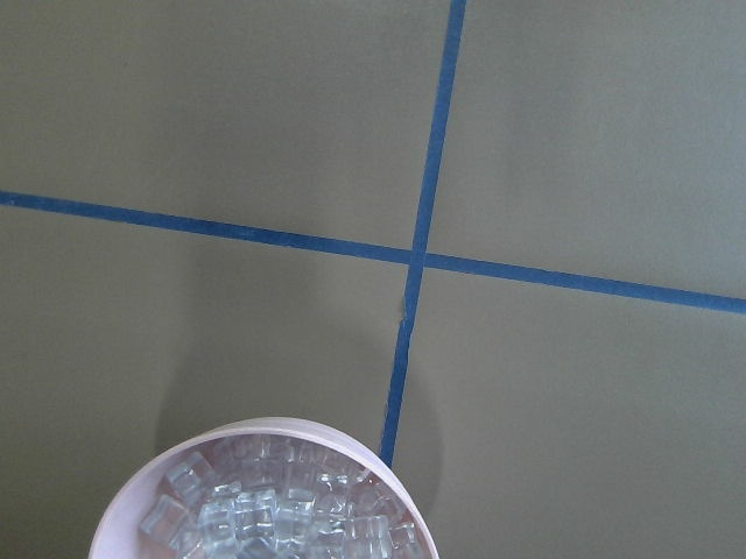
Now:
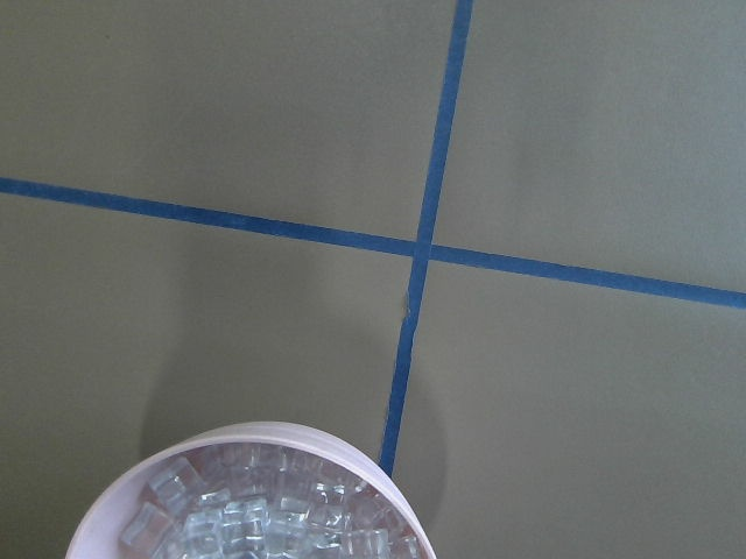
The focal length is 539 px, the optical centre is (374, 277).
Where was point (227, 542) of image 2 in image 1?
[240, 528]
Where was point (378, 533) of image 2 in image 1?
[379, 519]
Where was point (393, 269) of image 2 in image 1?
[390, 276]
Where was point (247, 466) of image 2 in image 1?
[257, 458]
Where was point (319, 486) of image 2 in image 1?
[324, 476]
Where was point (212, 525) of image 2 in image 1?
[225, 513]
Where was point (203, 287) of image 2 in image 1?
[214, 294]
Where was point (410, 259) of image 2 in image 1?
[407, 266]
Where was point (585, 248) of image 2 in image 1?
[568, 255]
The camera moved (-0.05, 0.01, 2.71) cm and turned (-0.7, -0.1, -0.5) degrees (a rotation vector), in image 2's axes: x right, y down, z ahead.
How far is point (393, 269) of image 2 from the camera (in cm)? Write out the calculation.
In image 1: (390, 276)
Lens distortion: small
Corrected for the turn = (390, 276) rotated by (0.7, 0.1, 0.5) degrees = (391, 270)
Parallax in x = 391 - 393 = -2 px, too small to triangulate
Depth ≈ 35.0 cm
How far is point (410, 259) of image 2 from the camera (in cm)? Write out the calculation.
In image 1: (407, 266)
Lens distortion: small
Corrected for the turn = (407, 266) rotated by (0.7, 0.1, 0.5) degrees = (408, 260)
Parallax in x = 408 - 410 = -2 px, too small to triangulate
Depth ≈ 34.8 cm
